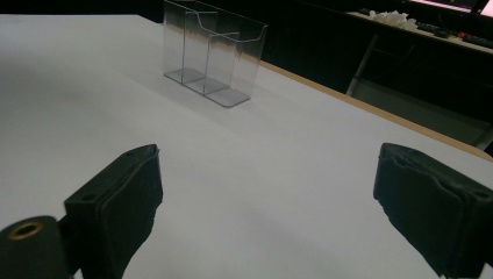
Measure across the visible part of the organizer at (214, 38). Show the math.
True size ≈ 13.3 cm
Edge pixels: (164, 43), (257, 64)
Size in pixels = sqrt((257 - 164)^2 + (64 - 43)^2) = 95 px
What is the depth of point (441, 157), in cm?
34.1
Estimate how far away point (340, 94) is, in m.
0.525
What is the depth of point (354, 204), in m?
0.229
